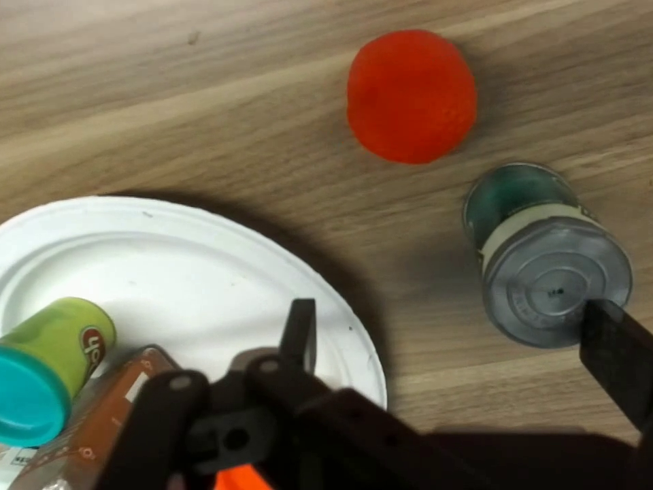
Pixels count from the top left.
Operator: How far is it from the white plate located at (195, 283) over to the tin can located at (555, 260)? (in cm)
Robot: Around 16.5cm.
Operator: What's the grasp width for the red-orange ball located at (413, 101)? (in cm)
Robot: I'd put it at 4.2cm.
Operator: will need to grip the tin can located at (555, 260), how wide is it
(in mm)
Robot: About 41mm across.
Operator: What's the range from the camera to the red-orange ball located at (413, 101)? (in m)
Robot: The depth is 0.152m.
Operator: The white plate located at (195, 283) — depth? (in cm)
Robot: About 24.1cm from the camera.
